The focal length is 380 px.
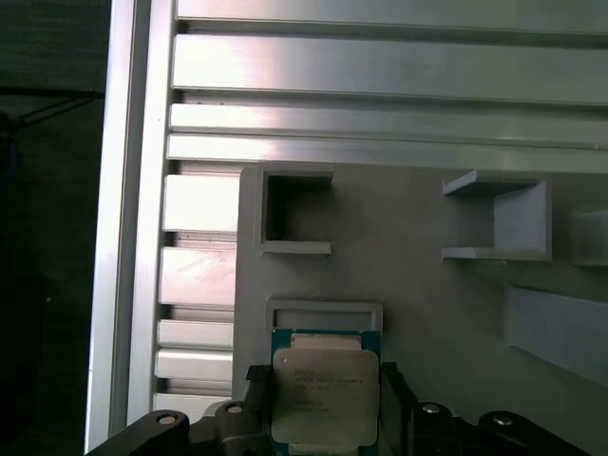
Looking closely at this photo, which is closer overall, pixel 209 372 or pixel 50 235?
pixel 209 372

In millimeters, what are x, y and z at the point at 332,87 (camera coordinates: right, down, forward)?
(17, -80, 209)

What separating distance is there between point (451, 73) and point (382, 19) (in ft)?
0.16

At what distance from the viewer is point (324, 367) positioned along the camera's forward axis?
5.88 inches

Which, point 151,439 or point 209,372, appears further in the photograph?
point 209,372

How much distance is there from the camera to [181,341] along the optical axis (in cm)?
20.6

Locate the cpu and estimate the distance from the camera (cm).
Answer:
[326, 399], 14.8 cm

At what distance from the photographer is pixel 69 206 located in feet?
3.51

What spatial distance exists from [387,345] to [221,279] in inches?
3.72

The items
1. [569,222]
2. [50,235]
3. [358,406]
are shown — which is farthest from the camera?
[50,235]

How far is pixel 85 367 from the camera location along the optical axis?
103.9 centimetres

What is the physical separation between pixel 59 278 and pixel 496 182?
118.8cm

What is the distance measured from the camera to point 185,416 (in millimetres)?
107

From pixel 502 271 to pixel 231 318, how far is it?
0.481 feet

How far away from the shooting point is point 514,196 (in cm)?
17.8

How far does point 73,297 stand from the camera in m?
1.05

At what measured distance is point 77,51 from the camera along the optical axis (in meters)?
1.10

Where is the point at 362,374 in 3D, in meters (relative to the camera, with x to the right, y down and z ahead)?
(0.024, 0.056, 0.149)
